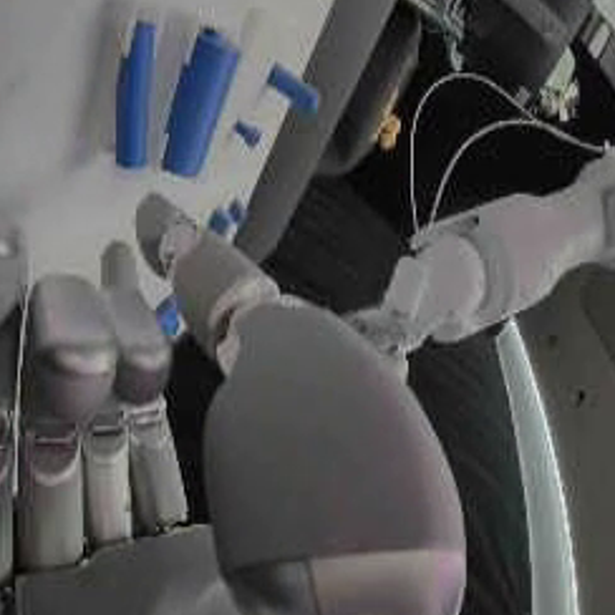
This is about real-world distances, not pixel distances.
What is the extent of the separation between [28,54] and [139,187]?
0.110 metres

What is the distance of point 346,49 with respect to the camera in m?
0.466

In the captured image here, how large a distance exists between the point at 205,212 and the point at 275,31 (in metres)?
0.141

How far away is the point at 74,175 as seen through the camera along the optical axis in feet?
0.426

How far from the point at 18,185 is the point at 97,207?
0.057m

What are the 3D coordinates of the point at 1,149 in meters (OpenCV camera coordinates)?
(-0.108, -0.052, 0.086)

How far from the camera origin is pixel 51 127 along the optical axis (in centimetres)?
10.4

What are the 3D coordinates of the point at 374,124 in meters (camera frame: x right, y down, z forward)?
(0.325, -0.638, 1.480)

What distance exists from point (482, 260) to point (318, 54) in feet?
0.850

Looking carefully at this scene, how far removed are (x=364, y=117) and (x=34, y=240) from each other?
1488 mm

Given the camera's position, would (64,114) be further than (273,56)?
No

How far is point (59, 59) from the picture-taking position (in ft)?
0.301

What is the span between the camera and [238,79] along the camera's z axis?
21.4 centimetres

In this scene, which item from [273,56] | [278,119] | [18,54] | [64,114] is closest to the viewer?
[18,54]

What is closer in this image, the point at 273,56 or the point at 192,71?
the point at 192,71

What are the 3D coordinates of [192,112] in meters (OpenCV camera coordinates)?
(-0.052, -0.078, 0.152)

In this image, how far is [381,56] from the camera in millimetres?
1287

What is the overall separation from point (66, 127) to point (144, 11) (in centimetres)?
5.5

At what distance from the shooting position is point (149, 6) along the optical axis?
119 mm

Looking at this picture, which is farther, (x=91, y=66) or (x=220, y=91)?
(x=220, y=91)

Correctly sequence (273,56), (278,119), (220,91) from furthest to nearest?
(278,119)
(273,56)
(220,91)

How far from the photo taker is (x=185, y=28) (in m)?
0.148

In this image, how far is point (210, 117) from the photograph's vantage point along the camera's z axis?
15.9 cm
